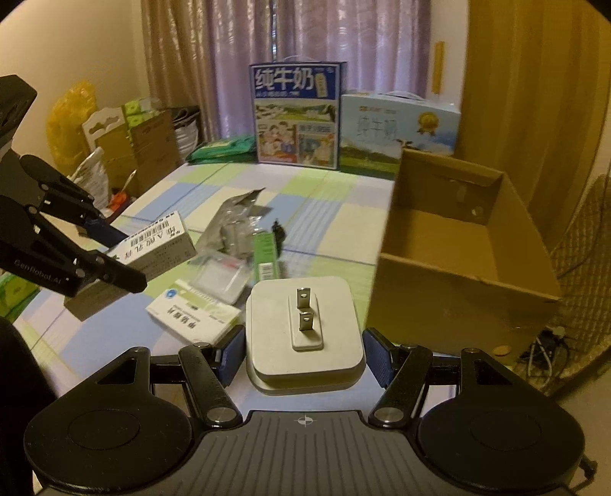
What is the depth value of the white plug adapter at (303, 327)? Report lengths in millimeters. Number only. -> 122
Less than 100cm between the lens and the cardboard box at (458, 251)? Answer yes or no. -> yes
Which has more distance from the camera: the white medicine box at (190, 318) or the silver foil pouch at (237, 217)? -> silver foil pouch
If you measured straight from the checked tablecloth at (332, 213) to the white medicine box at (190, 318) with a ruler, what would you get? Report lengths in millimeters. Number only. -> 339
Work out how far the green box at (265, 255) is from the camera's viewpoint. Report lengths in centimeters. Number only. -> 38.0
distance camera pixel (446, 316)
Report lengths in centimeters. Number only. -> 27.5
